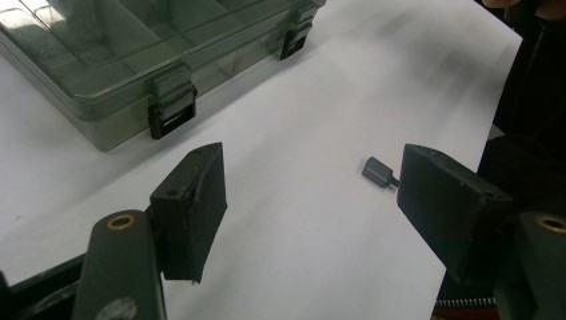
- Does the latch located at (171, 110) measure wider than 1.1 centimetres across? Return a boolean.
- True
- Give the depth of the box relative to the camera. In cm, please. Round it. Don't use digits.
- Thirteen centimetres.
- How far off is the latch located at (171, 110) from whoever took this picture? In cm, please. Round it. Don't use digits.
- Fifteen centimetres.
